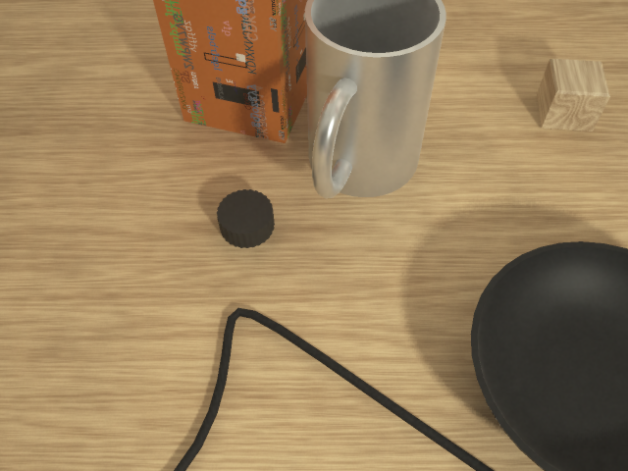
sensor-to-pixel (x=301, y=142) distance	39 cm.
less depth (the mug at (x=372, y=90) vs pixel (x=383, y=168))	The mug at (x=372, y=90).
front-most of pixel (x=327, y=361), the block at (x=572, y=94)	Pixel (x=327, y=361).
far object pixel (x=386, y=188) vs pixel (x=610, y=43)	Pixel (x=610, y=43).
straight-line distance the cap at (x=245, y=218) to the block at (x=572, y=94)	21 cm.
